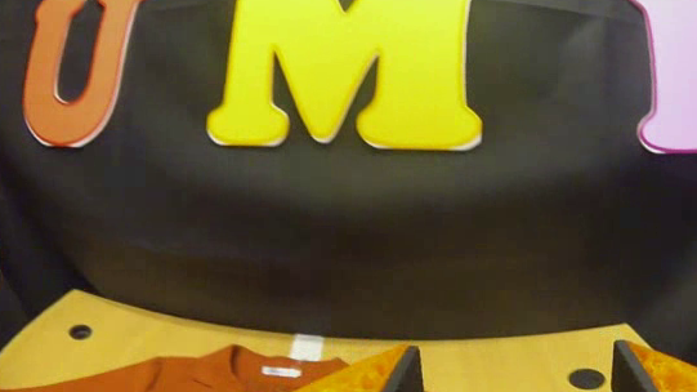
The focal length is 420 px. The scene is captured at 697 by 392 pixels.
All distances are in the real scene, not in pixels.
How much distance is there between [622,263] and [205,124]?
0.642m

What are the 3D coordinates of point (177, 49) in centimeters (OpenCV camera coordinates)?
(-26.1, -21.1, 51.7)

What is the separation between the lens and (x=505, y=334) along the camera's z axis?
0.605 metres

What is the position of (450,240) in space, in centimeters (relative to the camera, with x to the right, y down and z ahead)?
(13.1, 6.7, 52.7)

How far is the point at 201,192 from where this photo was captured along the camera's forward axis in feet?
1.801

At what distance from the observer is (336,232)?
541 mm

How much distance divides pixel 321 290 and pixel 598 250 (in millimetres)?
413

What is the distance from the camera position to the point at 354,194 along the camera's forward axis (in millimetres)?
514

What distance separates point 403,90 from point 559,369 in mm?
483

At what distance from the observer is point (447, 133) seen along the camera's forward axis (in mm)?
477

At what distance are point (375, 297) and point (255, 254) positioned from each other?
185mm

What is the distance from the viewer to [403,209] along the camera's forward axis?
1.683ft

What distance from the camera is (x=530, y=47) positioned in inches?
17.67

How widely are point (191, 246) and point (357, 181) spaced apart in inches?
11.50

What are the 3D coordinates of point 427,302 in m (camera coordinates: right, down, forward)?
(0.107, 0.178, 0.588)

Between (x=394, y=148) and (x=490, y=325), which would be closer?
(x=394, y=148)

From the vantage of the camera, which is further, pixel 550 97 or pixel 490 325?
pixel 490 325

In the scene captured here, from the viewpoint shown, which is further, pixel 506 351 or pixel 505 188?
pixel 506 351

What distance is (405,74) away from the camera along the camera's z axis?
47.2cm

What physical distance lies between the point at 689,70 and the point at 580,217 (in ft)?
0.987

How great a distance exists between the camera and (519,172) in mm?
477
